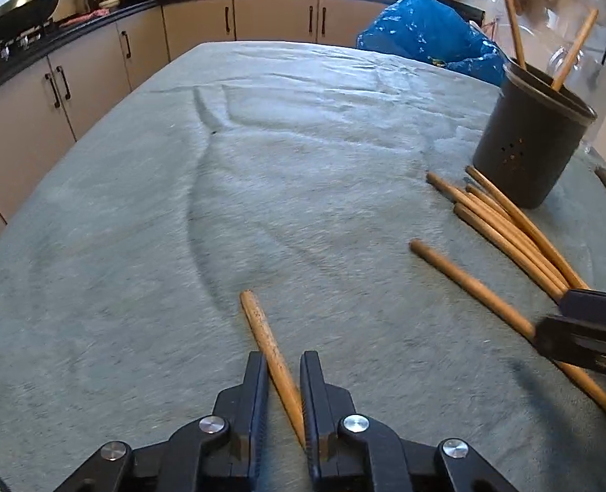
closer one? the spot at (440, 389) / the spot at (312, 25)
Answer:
the spot at (440, 389)
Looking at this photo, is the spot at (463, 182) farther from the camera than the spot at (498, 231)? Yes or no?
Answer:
yes
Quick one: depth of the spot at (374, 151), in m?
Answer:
0.24 metres
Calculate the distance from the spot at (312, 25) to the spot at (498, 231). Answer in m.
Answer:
1.37 metres
